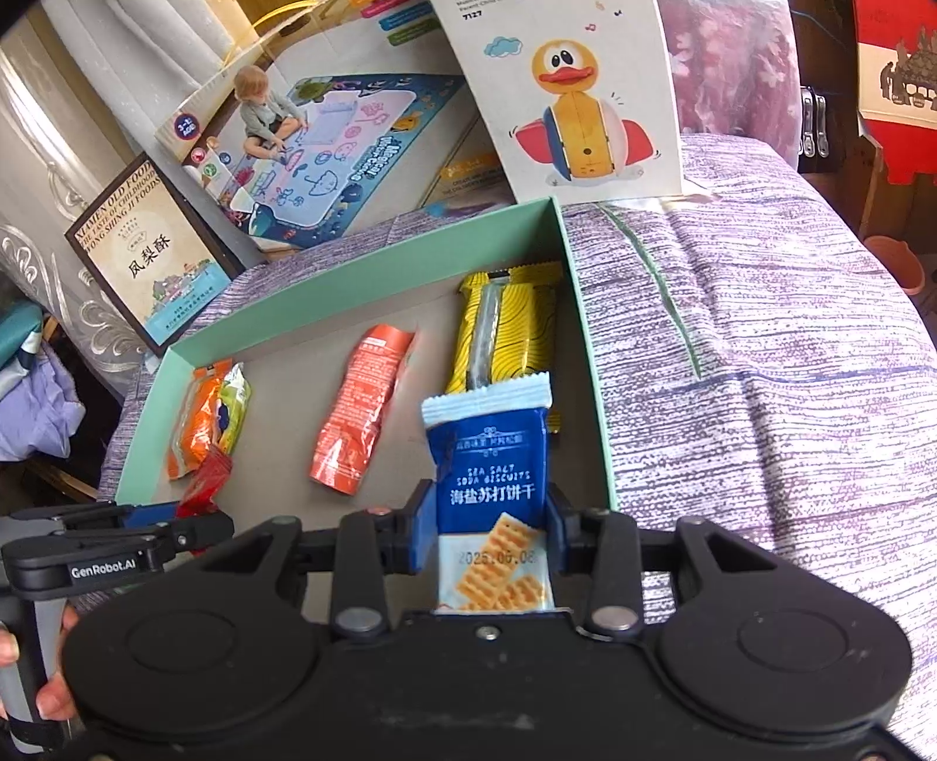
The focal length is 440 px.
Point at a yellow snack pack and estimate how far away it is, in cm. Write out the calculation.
Pixel: (509, 321)
Edge pixels: (461, 322), (554, 334)
Span in the image = sqrt((554 - 461)**2 + (334 - 322)**2) = 94 px
Actual span ~ 5.5 cm
Depth = focal length * actual span / span in the image = 440 * 5.5 / 94 = 25.7 cm
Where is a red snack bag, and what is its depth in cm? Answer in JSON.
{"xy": [349, 434], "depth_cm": 25.3}
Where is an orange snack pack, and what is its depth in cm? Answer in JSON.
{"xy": [193, 434], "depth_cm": 31.1}
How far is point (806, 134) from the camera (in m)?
0.459
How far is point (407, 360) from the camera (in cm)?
28.1
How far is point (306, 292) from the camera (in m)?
0.303
